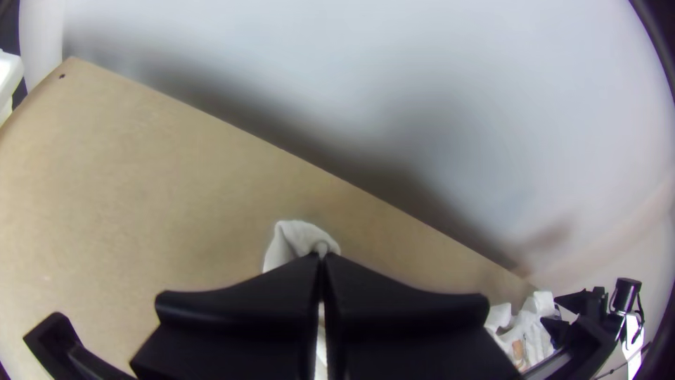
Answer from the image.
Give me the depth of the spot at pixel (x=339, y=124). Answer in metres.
Around 0.361 metres.
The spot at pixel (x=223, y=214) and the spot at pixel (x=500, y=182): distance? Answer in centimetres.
Around 47.8 centimetres.
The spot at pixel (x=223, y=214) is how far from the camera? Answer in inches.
Around 5.2 inches.
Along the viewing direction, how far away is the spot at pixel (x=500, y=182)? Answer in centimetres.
Around 38.0 centimetres.
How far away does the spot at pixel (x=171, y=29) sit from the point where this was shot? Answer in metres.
Around 0.252 metres.
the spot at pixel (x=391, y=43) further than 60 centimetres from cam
Nope.
